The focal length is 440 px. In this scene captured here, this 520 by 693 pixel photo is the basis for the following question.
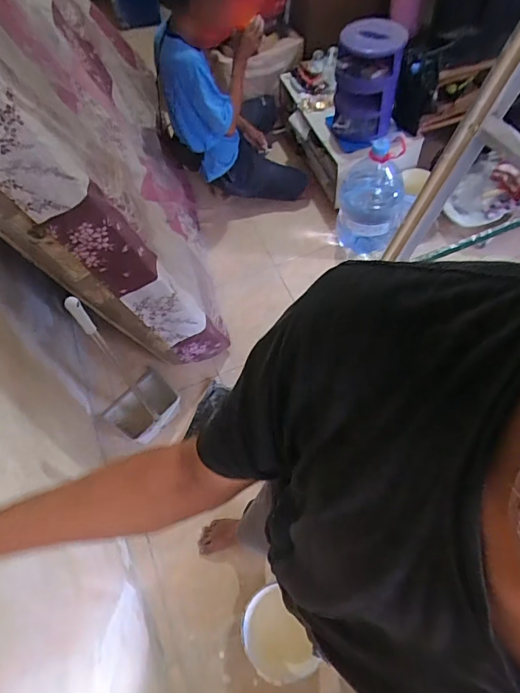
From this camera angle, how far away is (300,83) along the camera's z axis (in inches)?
69.66

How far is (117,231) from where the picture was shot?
104.5 cm

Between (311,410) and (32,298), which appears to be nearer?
(311,410)

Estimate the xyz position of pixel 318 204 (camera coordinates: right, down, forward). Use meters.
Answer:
(0.247, -0.597, 1.862)

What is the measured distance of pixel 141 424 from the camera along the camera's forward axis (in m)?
1.567

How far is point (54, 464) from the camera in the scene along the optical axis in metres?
1.067

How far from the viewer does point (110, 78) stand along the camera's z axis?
164.2 centimetres

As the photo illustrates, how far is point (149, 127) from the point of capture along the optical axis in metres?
1.739

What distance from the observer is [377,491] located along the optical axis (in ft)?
0.800

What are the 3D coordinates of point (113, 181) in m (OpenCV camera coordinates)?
(-0.386, -0.437, 1.167)

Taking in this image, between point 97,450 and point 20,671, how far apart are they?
78.5 centimetres

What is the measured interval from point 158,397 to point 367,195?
1035 mm

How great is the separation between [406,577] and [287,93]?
189.2cm

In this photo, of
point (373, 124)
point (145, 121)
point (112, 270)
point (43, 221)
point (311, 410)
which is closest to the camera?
point (311, 410)

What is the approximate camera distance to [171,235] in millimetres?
1466

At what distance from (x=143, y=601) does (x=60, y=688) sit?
1.552ft

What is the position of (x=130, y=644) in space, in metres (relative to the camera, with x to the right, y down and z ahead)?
(-0.309, 0.709, 1.052)

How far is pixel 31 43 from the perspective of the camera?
3.619 ft

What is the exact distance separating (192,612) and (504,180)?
175.6cm

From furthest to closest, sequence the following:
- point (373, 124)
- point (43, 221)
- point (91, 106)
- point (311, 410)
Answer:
point (373, 124)
point (91, 106)
point (43, 221)
point (311, 410)

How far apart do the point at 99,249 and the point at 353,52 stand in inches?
42.33

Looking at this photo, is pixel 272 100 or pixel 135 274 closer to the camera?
pixel 135 274

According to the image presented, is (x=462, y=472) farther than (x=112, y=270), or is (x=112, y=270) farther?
(x=112, y=270)
